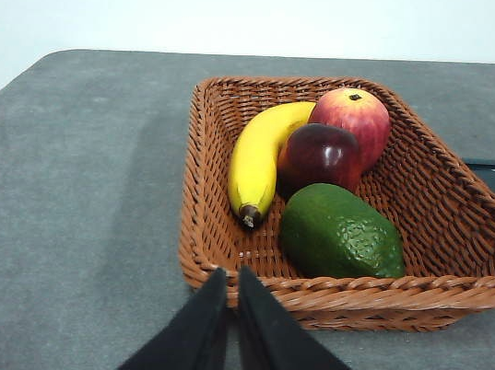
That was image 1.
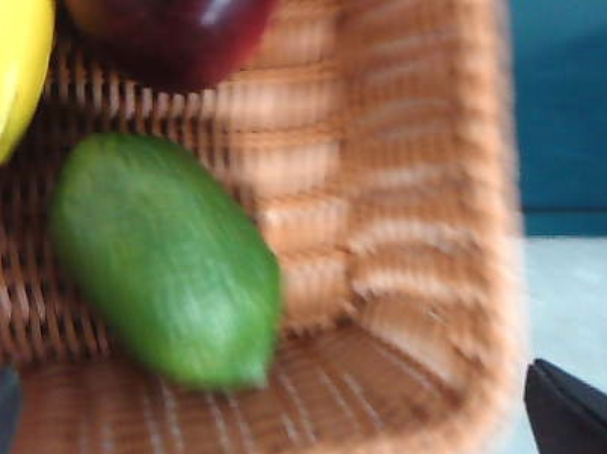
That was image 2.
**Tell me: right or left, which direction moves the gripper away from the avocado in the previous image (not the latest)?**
Left.

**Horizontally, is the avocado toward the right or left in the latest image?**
Left.

